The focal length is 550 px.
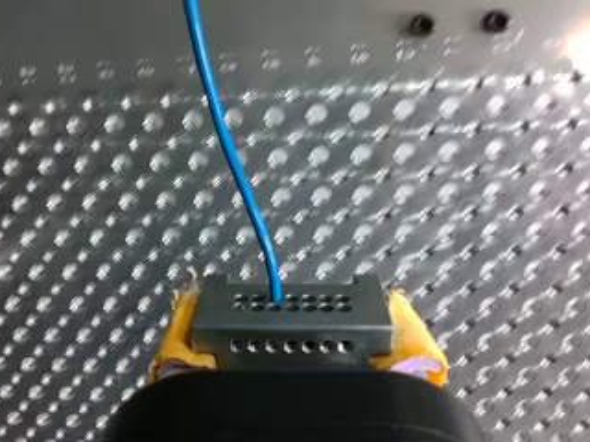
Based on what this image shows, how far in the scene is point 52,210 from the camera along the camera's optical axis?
0.29m

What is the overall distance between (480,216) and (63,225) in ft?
0.70

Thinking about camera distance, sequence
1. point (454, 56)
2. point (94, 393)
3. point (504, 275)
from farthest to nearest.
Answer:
point (94, 393)
point (504, 275)
point (454, 56)

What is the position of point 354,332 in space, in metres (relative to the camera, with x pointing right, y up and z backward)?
(0.012, -0.023, -0.112)

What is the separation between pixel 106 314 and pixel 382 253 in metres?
0.16

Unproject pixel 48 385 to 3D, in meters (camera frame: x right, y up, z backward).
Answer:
(-0.148, -0.099, -0.330)

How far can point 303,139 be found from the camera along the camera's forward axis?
0.867 feet

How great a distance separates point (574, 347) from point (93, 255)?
0.833 feet

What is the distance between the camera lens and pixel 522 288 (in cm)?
27.4

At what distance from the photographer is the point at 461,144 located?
0.840 feet

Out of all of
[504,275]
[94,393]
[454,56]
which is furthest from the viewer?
[94,393]

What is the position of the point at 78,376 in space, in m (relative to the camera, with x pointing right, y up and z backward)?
(-0.129, -0.093, -0.327)

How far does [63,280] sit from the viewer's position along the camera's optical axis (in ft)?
1.00

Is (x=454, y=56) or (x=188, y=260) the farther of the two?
(x=188, y=260)

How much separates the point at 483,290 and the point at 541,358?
0.05 metres

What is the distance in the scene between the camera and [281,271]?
28.8 cm

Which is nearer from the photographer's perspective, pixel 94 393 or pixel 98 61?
pixel 98 61

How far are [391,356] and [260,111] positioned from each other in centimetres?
17.3

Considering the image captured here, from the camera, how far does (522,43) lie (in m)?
0.24

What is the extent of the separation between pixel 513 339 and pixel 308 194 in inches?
5.03

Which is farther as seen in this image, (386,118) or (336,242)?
(336,242)

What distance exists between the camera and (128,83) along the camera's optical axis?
0.873 feet

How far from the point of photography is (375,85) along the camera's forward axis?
252mm
